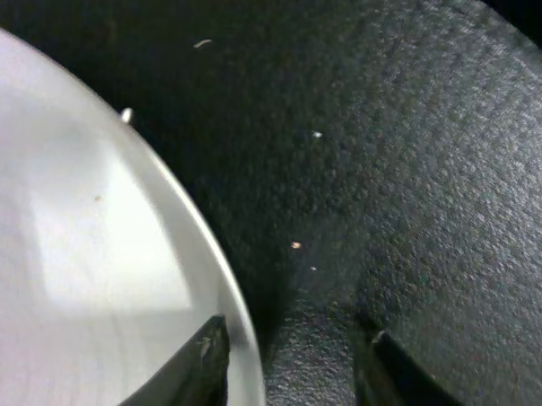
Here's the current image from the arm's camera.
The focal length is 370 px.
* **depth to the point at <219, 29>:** 88 millimeters
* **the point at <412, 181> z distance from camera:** 88 millimeters
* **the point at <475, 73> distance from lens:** 82 millimeters
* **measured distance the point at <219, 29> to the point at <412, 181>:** 59 millimeters
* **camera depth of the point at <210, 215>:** 97 millimeters
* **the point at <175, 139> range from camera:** 95 millimeters
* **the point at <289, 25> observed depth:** 86 millimeters
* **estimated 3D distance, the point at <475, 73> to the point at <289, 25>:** 45 millimeters
